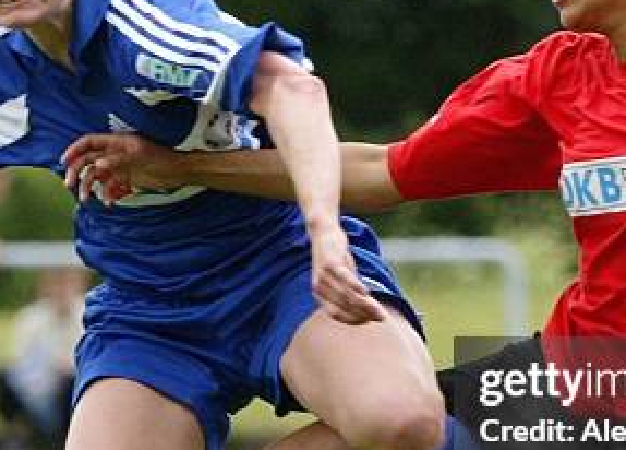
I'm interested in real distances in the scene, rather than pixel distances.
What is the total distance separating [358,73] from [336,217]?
36871 millimetres

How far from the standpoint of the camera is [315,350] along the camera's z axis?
36.6 feet

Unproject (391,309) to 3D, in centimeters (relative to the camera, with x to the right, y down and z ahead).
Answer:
(17, 18, 1155)

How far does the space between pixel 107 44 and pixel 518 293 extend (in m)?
12.0

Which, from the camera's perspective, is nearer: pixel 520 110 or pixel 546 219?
pixel 520 110

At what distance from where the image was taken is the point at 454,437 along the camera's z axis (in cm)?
1129

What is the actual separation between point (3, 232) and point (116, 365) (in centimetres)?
1976

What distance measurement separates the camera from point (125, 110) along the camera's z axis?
37.3 ft

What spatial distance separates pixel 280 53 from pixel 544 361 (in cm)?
97

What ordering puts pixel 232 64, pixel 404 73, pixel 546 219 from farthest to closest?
pixel 404 73
pixel 546 219
pixel 232 64

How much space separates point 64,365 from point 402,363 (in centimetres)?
1157

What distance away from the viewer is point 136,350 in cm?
1152

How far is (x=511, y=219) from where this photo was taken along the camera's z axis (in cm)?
3996

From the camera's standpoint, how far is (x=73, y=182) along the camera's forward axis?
444 inches

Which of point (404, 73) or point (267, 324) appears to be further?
point (404, 73)

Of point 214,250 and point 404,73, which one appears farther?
point 404,73

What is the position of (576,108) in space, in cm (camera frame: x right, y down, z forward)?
(54, -24, 1126)

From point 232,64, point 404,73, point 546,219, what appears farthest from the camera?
point 404,73

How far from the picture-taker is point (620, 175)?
35.9 ft

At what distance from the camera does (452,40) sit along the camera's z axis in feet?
156

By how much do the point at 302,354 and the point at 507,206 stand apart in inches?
1158

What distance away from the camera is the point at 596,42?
1145 cm

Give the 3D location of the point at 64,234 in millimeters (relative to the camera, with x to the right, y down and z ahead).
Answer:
(-1388, 55, 30677)
